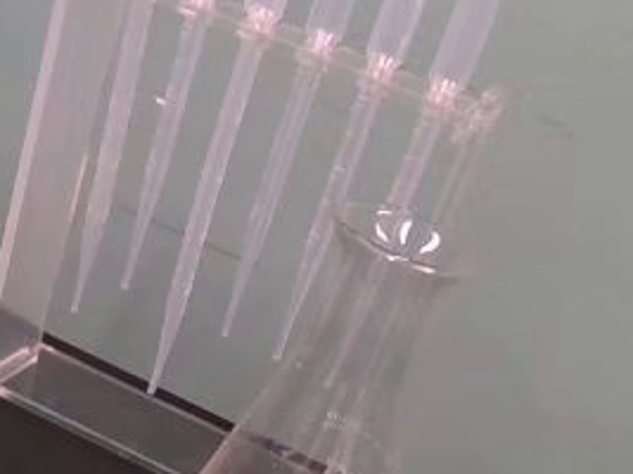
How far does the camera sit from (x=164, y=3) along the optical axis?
34.1 cm

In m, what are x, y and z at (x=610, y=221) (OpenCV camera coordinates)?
(0.189, -0.008, 0.614)

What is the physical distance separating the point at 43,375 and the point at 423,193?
0.186 m

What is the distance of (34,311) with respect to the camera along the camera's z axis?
1.315 ft

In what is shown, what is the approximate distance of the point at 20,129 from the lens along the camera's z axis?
734 mm

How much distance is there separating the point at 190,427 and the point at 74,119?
139 mm

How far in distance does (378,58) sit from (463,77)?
1.18 inches

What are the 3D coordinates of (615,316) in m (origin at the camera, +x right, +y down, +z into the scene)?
(0.197, 0.054, 0.625)

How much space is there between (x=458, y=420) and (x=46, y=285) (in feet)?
1.204

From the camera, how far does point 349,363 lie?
0.276m

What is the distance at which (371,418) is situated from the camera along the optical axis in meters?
0.286

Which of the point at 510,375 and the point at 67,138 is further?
the point at 510,375

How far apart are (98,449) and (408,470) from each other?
0.364 metres

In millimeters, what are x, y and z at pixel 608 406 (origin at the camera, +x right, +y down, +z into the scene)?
(199, 117, 637)

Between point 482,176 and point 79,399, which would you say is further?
point 482,176

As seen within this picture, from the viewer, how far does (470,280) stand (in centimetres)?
65.0

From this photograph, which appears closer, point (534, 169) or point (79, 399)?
point (79, 399)

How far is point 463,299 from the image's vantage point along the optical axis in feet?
2.146

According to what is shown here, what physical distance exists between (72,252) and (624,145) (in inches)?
14.06

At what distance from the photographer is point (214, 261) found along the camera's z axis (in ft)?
2.200

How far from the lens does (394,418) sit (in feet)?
0.959
